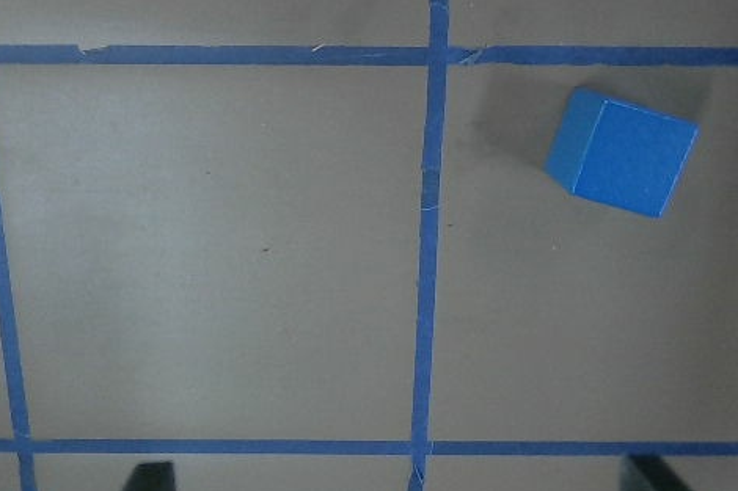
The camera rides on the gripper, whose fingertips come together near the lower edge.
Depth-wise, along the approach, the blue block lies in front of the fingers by eight inches.
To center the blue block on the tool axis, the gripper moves five inches right and three inches up.
